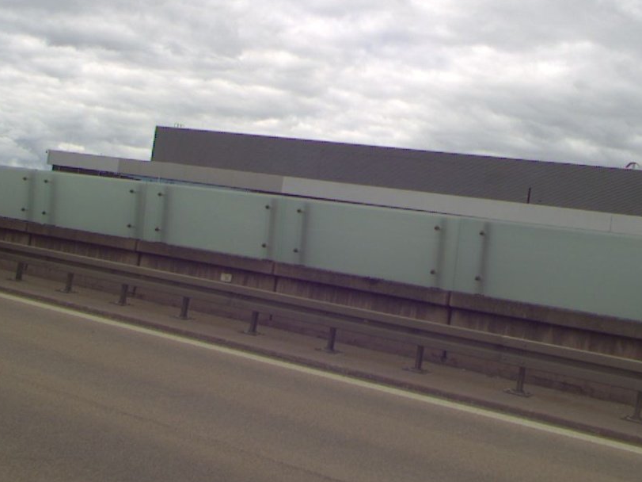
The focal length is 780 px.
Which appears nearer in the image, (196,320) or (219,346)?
(219,346)

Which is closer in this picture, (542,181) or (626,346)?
(626,346)

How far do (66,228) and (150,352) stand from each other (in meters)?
6.81

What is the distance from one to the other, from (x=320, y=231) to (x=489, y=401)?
4.33 metres

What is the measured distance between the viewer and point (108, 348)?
29.2 ft

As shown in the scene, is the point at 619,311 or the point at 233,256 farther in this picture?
the point at 233,256

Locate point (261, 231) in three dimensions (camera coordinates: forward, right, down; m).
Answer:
(12.68, -0.96, -0.14)

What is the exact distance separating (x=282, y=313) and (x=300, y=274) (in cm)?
145

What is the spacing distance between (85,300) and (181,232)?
1.95 m

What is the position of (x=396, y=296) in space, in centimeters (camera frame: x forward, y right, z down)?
(1127, 108, 77)

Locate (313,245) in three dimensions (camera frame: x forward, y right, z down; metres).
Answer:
(12.10, -0.11, 0.07)

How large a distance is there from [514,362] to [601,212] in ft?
194

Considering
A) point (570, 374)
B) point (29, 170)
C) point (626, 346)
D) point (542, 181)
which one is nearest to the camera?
point (570, 374)

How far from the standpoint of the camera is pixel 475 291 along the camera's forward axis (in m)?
10.8

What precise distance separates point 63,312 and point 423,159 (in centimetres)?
6947

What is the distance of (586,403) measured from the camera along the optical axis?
30.3ft

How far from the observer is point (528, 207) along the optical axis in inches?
2629

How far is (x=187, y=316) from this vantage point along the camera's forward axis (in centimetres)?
1202

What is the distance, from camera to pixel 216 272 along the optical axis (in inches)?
514

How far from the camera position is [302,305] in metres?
10.6

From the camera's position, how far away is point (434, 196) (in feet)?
230

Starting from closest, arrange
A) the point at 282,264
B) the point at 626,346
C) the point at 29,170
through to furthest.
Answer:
the point at 626,346 → the point at 282,264 → the point at 29,170

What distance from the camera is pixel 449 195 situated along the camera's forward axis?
77.7 metres
